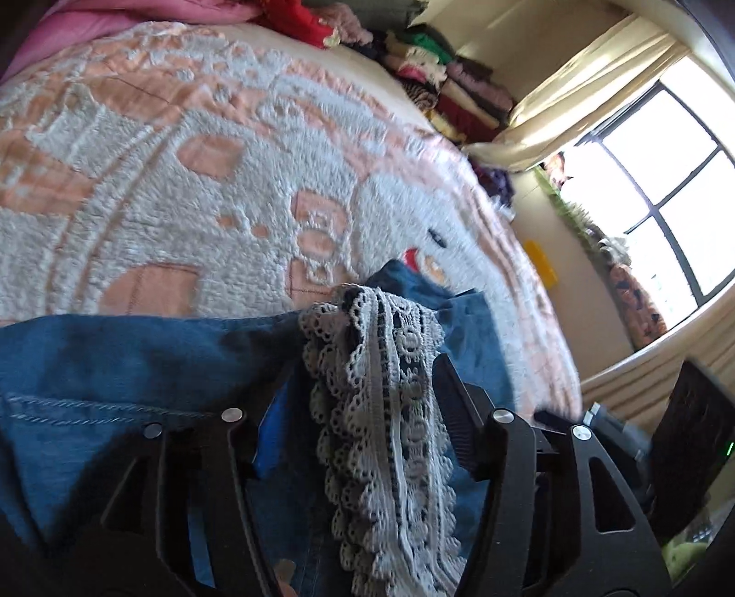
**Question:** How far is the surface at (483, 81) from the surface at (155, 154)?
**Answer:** 1.987 metres

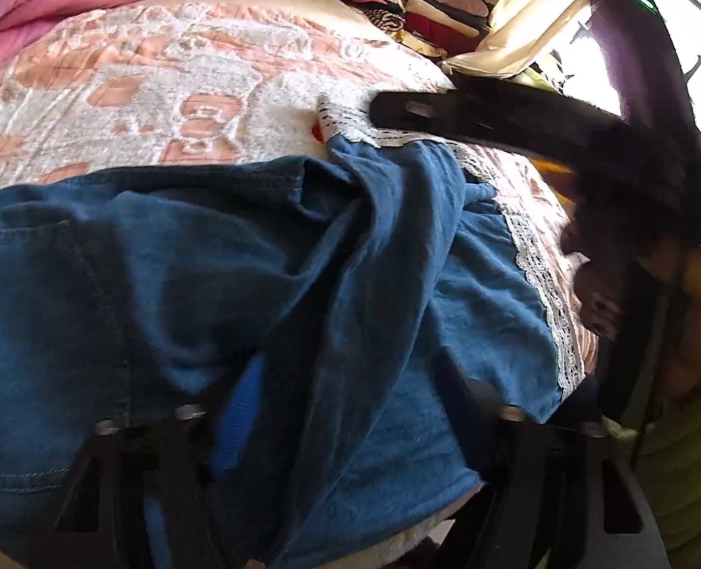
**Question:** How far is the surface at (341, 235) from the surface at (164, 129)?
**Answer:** 0.145 metres

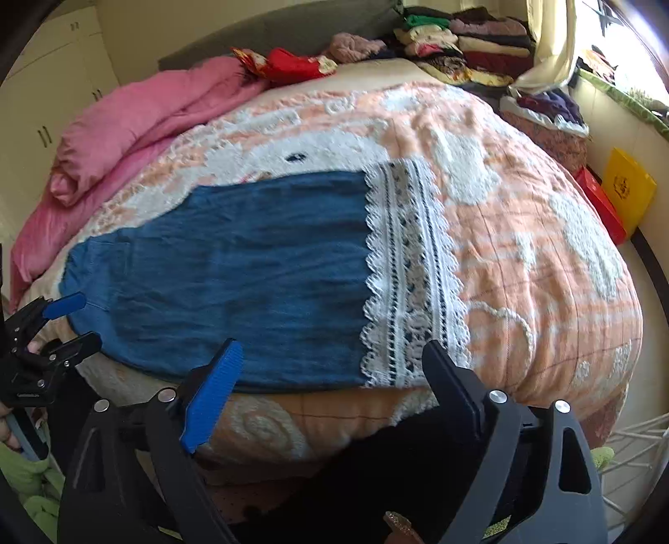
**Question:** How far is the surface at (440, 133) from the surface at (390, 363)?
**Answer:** 0.327 metres

